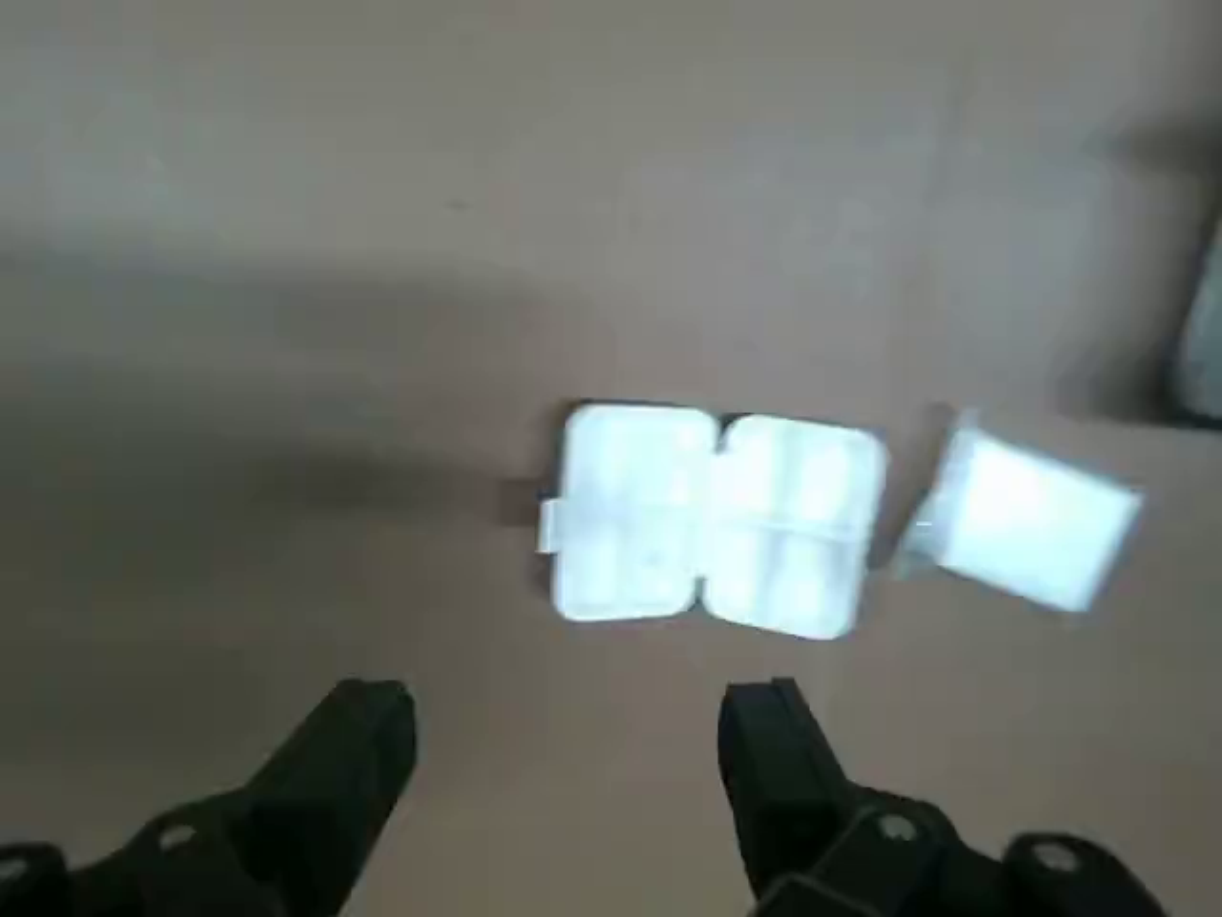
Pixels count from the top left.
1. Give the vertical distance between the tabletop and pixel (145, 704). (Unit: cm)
It's 0.0 centimetres up.
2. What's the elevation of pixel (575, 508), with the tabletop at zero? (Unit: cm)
It's 1.6 centimetres up.
